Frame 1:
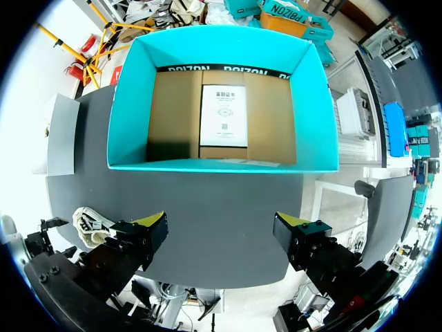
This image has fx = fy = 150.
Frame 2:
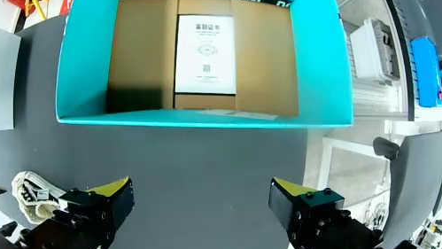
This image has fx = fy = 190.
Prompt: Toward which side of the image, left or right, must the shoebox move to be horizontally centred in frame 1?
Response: right

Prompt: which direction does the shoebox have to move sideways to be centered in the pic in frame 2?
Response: right

